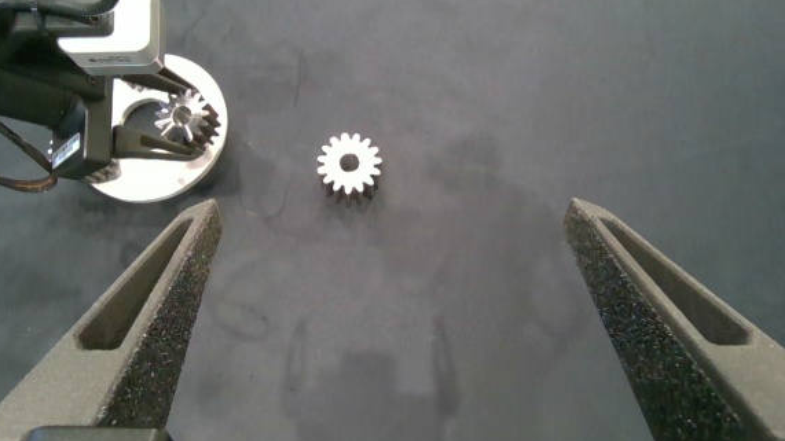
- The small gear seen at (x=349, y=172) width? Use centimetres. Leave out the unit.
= 4.7
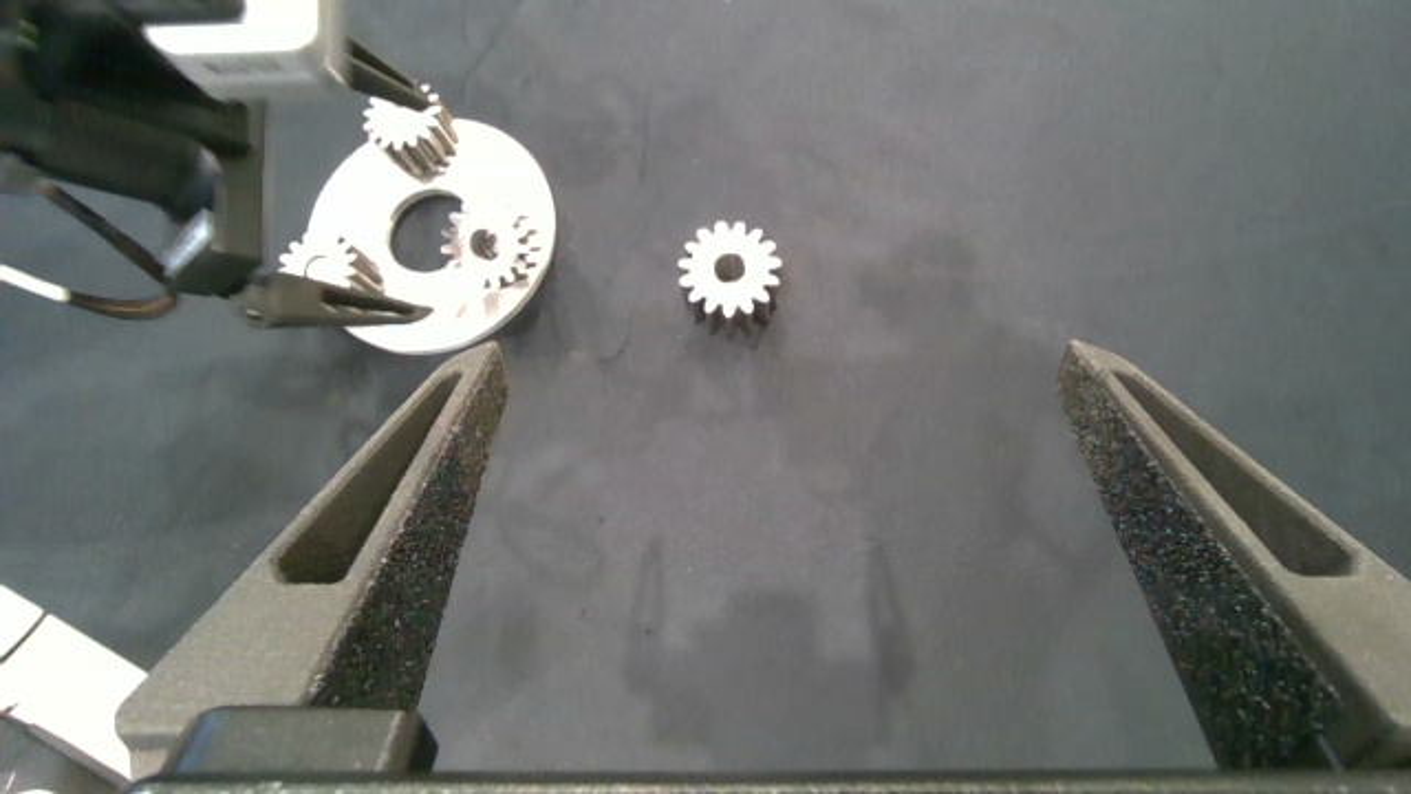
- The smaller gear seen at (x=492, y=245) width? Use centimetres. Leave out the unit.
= 5.3
